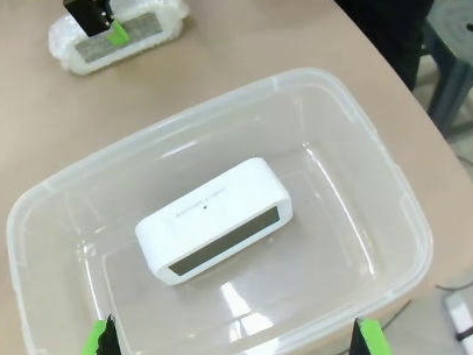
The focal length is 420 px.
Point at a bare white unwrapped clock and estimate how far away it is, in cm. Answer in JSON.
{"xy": [211, 219], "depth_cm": 35.2}
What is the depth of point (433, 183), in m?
0.392
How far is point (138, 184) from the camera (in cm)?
40.8
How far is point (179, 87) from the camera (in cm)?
49.8
